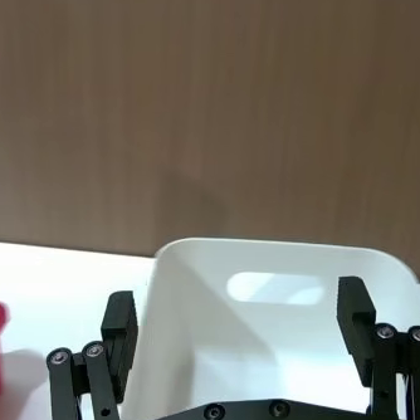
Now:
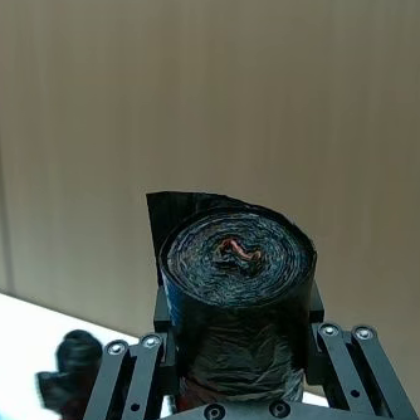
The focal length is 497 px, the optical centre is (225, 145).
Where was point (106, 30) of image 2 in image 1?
out of view
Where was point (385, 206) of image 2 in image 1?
[133, 45]
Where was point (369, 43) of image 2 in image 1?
out of view
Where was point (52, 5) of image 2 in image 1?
out of view
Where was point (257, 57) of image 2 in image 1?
out of view
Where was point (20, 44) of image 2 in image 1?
out of view
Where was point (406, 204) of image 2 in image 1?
[153, 40]
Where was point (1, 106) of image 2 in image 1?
out of view
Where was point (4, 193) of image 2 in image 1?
out of view
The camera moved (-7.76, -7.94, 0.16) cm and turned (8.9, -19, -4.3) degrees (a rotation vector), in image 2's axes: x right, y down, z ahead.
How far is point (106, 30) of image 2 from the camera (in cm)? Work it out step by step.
Same point in image 1: out of view, so can't triangulate
Depth by eye ≈ 55.3 cm
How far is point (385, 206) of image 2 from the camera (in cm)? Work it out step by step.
Same point in image 1: (133, 45)
Lens distortion: small
Without the rotation = (133, 45) rotated by (-8.9, 19, 4.3) degrees = (304, 124)
Parallax in y = 124 - 206 = -82 px
Pixels from centre = 124 - 145 = -21 px
Depth = (focal length · move down - pixels from centre · move ahead) / parallax = (497 · (-7.94) - (-21) · 0.16) / (-82) = (-3946.18 - (-3.36)) / (-82) = -3942.82 / (-82) = 48.1 cm
